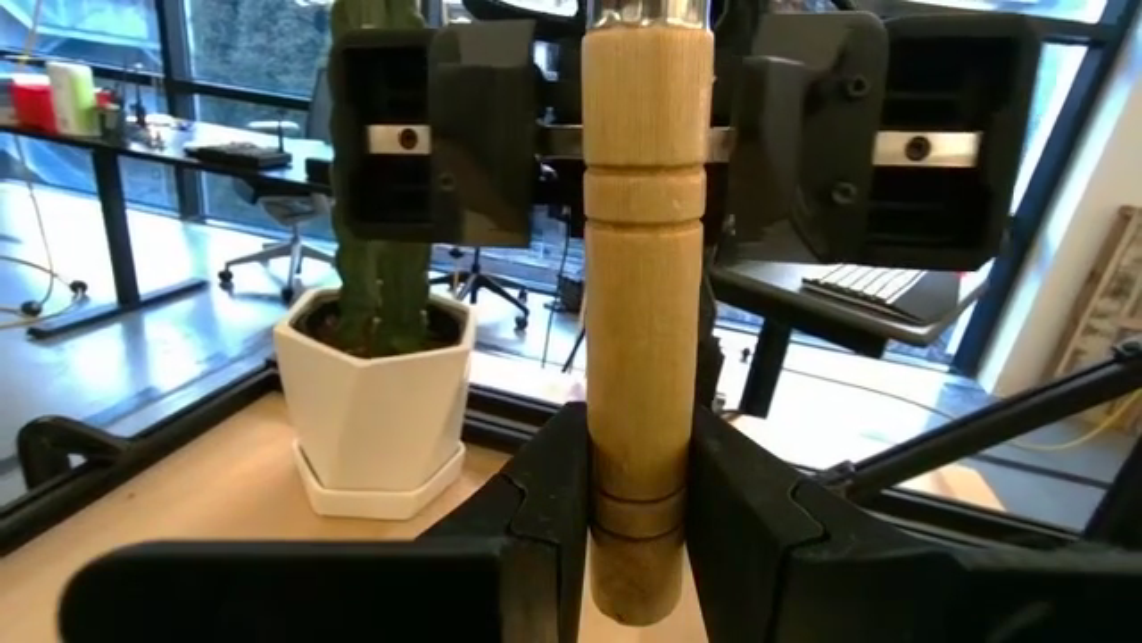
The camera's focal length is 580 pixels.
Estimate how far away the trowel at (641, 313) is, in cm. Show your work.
Physical span ≈ 1.7 cm
Edges: (584, 313), (698, 313)
Span in the image = 698 - 584 = 114 px
Depth = focal length * physical span / span in the image = 580 * 1.7 / 114 = 8.6 cm
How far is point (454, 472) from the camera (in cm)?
46.5
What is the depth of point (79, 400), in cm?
186.6
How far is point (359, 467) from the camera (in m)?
0.401
